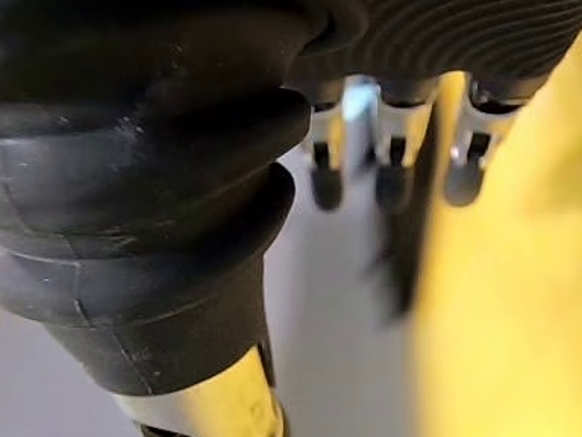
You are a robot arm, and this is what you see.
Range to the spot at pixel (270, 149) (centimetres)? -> 6.8
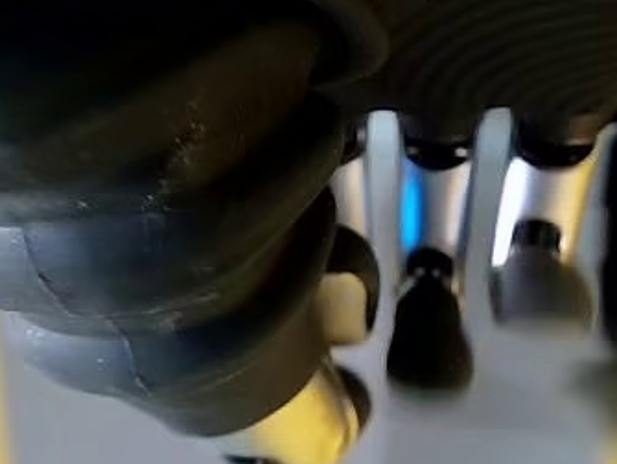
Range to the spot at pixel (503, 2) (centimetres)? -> 7.1
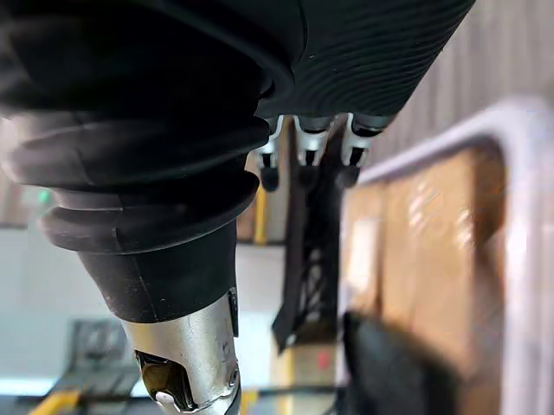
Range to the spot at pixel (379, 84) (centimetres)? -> 8.3
